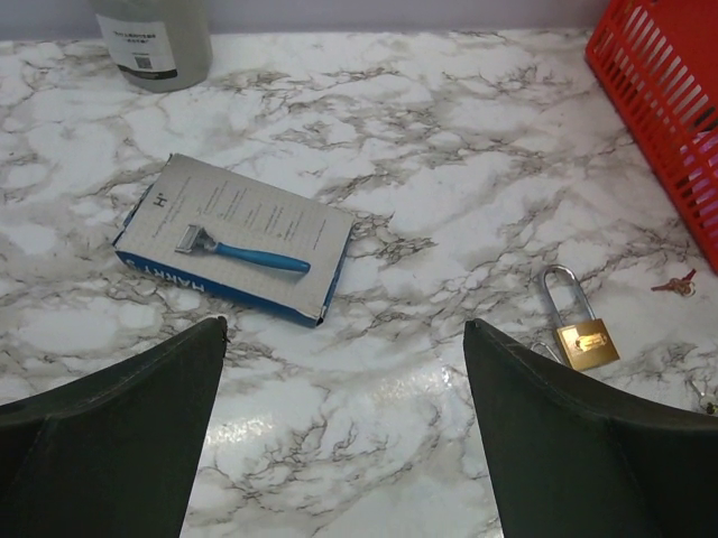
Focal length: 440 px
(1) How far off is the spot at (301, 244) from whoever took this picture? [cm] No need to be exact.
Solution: ~41 cm.
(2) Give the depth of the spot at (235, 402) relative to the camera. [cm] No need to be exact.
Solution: ~37 cm.
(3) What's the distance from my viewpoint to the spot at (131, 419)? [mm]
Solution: ~91 mm.
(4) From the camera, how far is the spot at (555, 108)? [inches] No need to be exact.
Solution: ~23 in.
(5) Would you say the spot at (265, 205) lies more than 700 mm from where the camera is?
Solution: No.
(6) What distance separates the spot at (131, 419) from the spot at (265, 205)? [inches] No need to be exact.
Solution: ~14 in.
